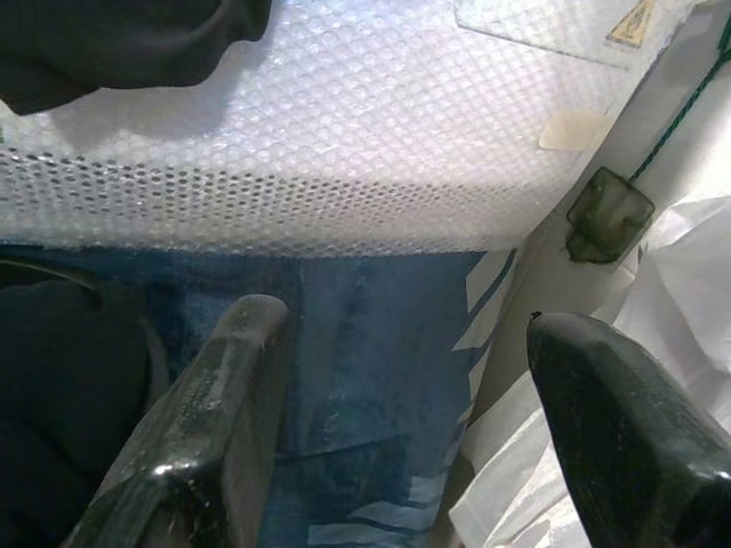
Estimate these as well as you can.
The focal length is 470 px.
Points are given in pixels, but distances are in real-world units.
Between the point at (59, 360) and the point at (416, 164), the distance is 24.7 centimeters.
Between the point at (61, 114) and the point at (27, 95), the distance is 5.6 centimeters.
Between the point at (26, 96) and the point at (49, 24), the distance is 3.0 centimeters.
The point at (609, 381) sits 6.9 centimeters from the camera.
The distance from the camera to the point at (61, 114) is 23.5 centimeters.
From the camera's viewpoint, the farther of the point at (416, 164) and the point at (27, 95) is the point at (416, 164).
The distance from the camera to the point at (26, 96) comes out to 18.5 centimeters.
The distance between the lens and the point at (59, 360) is 20.3 centimeters.
